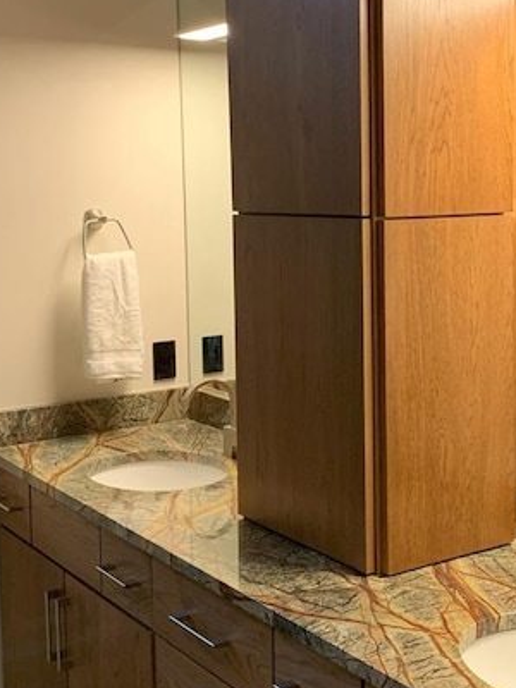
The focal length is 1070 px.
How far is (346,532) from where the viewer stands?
1.99 m

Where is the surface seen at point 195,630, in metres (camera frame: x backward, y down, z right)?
(-2.08, 0.54, -0.12)

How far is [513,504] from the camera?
211 centimetres

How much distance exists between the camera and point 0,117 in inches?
115

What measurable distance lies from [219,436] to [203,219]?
0.64m

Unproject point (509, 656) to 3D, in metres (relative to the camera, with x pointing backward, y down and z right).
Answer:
(-1.72, 0.50, 0.41)

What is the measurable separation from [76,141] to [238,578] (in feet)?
5.07

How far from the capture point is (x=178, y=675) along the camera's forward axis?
7.14ft

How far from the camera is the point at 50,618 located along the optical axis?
274 centimetres

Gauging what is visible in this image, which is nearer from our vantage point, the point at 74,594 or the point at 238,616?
the point at 238,616

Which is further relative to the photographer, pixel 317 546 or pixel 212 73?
pixel 212 73

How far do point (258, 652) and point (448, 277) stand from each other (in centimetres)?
74

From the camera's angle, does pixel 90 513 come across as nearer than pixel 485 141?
No

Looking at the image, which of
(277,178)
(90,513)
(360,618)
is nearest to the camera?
(360,618)

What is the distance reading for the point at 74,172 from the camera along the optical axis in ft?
10.0

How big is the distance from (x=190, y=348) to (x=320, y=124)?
1.46 meters

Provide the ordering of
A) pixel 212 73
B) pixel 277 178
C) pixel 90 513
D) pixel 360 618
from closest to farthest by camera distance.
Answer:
pixel 360 618
pixel 277 178
pixel 90 513
pixel 212 73

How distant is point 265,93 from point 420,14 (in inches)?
14.3

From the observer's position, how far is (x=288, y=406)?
2121mm

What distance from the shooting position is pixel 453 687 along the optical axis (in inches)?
59.2

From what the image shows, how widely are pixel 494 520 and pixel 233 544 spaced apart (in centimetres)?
52

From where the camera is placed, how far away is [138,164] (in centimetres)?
314

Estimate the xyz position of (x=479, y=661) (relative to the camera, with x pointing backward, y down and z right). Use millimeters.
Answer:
(-1698, 501, 350)
